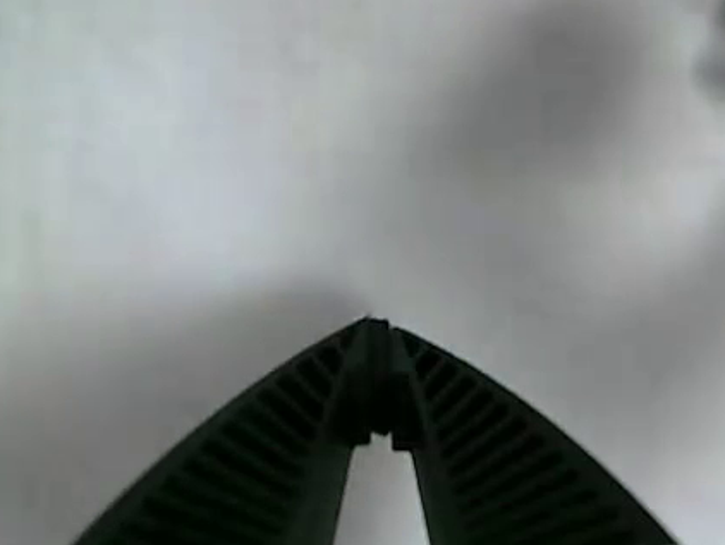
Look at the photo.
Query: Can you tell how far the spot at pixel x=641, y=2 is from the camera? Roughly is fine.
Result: approximately 166 mm
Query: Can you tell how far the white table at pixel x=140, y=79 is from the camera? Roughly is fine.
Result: approximately 176 mm
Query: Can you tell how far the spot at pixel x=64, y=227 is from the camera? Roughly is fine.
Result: approximately 176 mm
